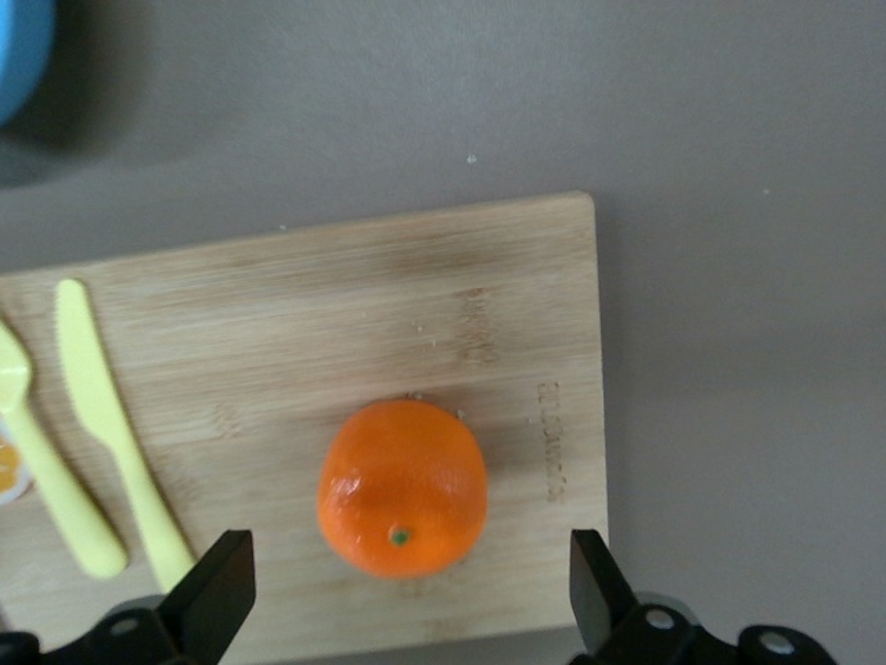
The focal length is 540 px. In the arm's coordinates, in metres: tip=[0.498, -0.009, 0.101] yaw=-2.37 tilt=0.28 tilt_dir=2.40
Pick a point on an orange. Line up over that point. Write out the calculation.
Orange: pixel (402, 492)
Spot straight below the gripper: (418, 446)
Gap right in the picture ≈ -0.007 m
Gap up in the picture ≈ -0.013 m
Picture right, in the arm's axes = (cos(yaw), sin(yaw)) = (cos(-2.37), sin(-2.37)) = (-0.717, -0.697)
Picture up, in the arm's axes = (-sin(yaw), cos(yaw)) = (0.697, -0.717)
Move = gap right × picture right + gap up × picture up = -0.007 × (-0.717, -0.697) + (-0.013) × (0.697, -0.717) = (-0.004, 0.014) m
New position = tip + move = (0.498, -0.009) + (-0.004, 0.014) = (0.494, 0.005) m
Length of the move = √((-0.004)² + 0.014²) = 0.015 m
Lined up to begin with (within 0.02 m)? 0.015 < 0.02, so yes
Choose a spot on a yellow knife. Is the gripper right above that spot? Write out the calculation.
Yellow knife: pixel (97, 402)
Spot straight below the gripper: (418, 446)
Gap right in the picture ≈ -0.149 m
Gap up in the picture ≈ 0.004 m
Picture right, in the arm's axes = (cos(yaw), sin(yaw)) = (cos(-2.37), sin(-2.37)) = (-0.717, -0.697)
Picture up, in the arm's axes = (-sin(yaw), cos(yaw)) = (0.697, -0.717)
Move = gap right × picture right + gap up × picture up = -0.149 × (-0.717, -0.697) + 0.004 × (0.697, -0.717) = (0.110, 0.101) m
New position = tip + move = (0.498, -0.009) + (0.110, 0.101) = (0.608, 0.092) m
Length of the move = √(0.110² + 0.101²) = 0.149 m
Lined up (within 0.02 m)? 0.149 ≥ 0.02, so no
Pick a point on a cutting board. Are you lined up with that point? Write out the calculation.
Cutting board: pixel (247, 345)
Spot straight below the gripper: (418, 446)
Gap right in the picture ≈ -0.078 m
Gap up in the picture ≈ 0.029 m
Picture right, in the arm's axes = (cos(yaw), sin(yaw)) = (cos(-2.37), sin(-2.37)) = (-0.717, -0.697)
Picture up, in the arm's axes = (-sin(yaw), cos(yaw)) = (0.697, -0.717)
Move = gap right × picture right + gap up × picture up = -0.078 × (-0.717, -0.697) + 0.029 × (0.697, -0.717) = (0.076, 0.034) m
New position = tip + move = (0.498, -0.009) + (0.076, 0.034) = (0.574, 0.025) m
Length of the move = √(0.076² + 0.034²) = 0.083 m
Lined up (within 0.02 m)? 0.083 ≥ 0.02, so no
